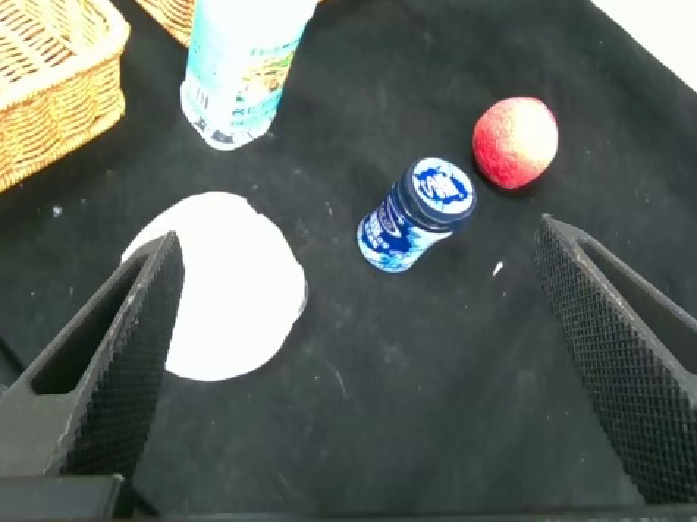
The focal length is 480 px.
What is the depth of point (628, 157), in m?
0.512
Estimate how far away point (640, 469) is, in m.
0.087
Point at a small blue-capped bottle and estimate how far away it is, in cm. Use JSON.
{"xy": [427, 204], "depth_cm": 27.7}
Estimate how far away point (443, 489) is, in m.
0.285
